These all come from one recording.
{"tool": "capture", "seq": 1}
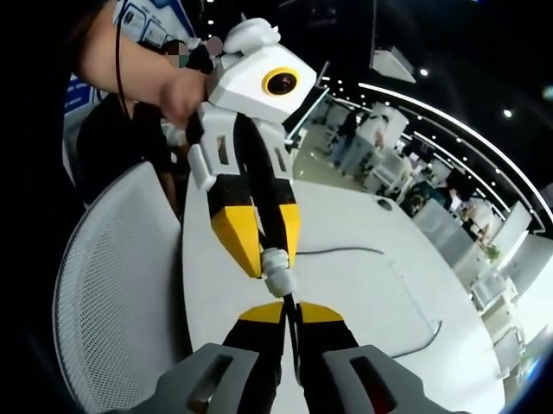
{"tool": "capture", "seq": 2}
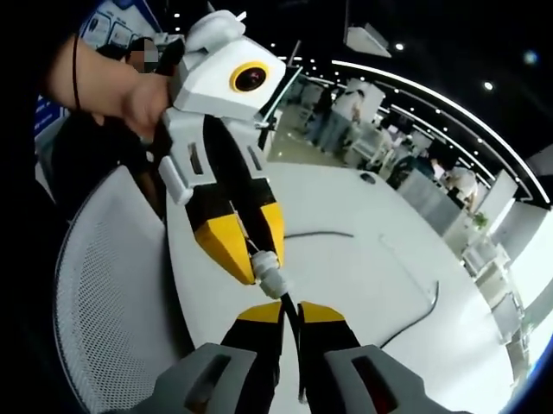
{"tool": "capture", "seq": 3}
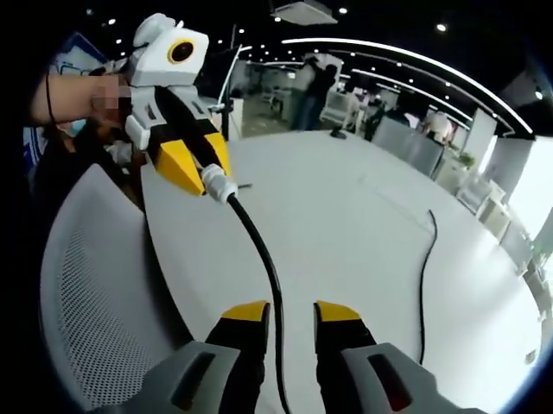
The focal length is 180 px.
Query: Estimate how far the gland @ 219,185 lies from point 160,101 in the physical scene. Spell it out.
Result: twelve centimetres
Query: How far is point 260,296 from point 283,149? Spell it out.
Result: fifty-five centimetres
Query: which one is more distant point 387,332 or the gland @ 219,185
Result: point 387,332
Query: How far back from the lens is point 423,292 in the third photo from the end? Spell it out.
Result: forty-six centimetres
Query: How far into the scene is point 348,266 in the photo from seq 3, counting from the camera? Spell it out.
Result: thirty centimetres
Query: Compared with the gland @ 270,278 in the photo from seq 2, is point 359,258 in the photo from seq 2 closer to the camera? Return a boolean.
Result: false
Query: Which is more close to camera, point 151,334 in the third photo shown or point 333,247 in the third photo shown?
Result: point 151,334 in the third photo shown
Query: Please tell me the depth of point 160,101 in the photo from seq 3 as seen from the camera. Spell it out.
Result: twelve centimetres
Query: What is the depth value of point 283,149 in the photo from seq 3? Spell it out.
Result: sixty-five centimetres
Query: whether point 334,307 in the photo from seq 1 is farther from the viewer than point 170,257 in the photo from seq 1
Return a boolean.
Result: true
